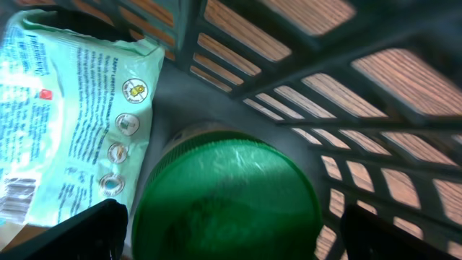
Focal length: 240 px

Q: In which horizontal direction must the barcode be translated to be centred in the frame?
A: right
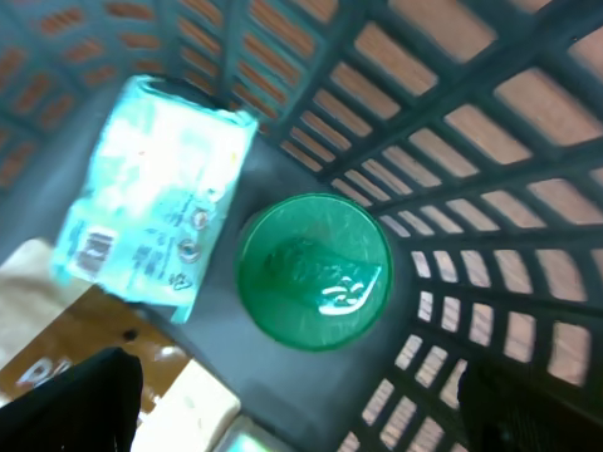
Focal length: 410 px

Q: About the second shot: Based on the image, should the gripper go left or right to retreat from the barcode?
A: right
